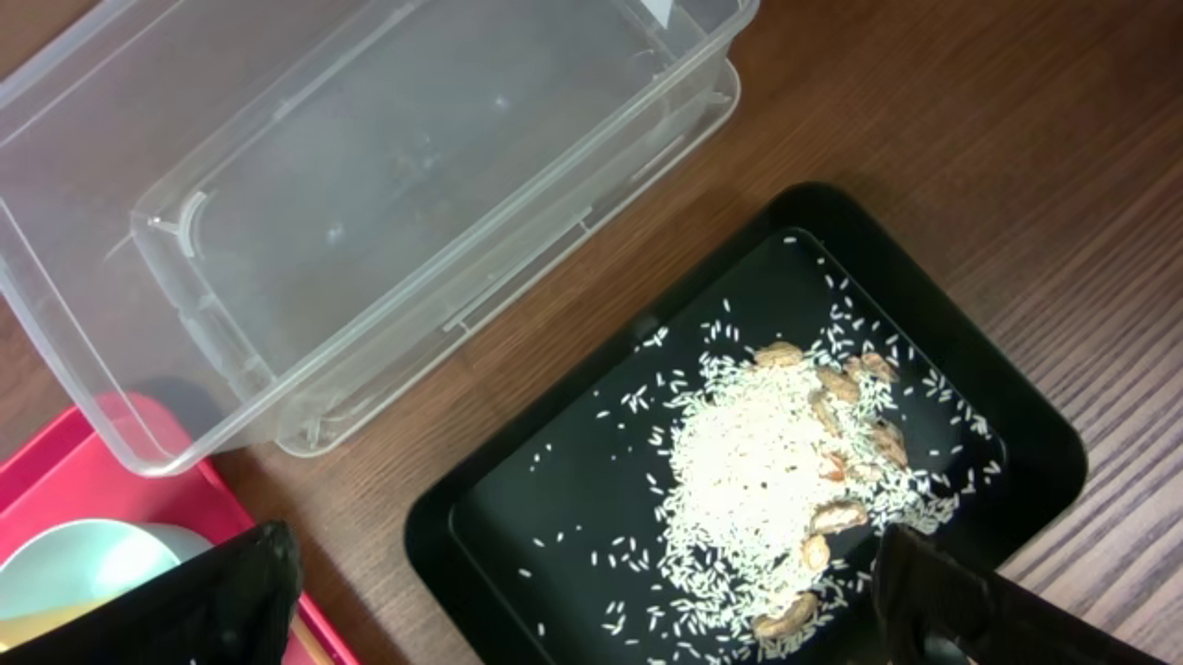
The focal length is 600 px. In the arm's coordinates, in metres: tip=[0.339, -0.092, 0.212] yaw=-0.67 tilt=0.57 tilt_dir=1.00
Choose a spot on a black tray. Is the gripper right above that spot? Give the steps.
Black tray: pixel (536, 499)
Spot straight below the gripper: (613, 456)
Error right in the image ≈ -0.040 m
Error up in the image ≈ -0.022 m
Image right, in the arm's axes = (cos(yaw), sin(yaw)) = (cos(-0.67), sin(-0.67)) = (0.784, -0.621)
Image up, in the arm's axes = (-sin(yaw), cos(yaw)) = (0.621, 0.784)
Move = error right · image right + error up · image up = -0.040 · (0.784, -0.621) + (-0.022) · (0.621, 0.784) = (-0.045, 0.008) m
Target = tip + move = (0.339, -0.092) + (-0.045, 0.008) = (0.294, -0.084) m
Distance to move = √((-0.045)² + 0.008²) = 0.046 m
Lined up (within 0.02 m)? 0.046 ≥ 0.02, so no
